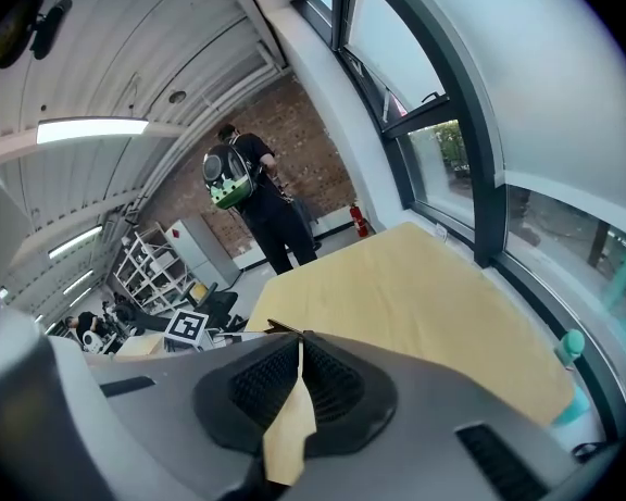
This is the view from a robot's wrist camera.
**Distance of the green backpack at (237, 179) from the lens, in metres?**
That's 0.941 m.

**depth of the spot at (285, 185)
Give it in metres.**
The spot at (285, 185) sits about 2.465 m away.

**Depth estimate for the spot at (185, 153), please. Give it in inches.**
The depth is 85.0 in.

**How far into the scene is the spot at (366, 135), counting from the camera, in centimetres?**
That's 114.9 cm.

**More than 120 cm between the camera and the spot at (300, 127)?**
Yes

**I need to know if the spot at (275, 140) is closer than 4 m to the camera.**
Yes

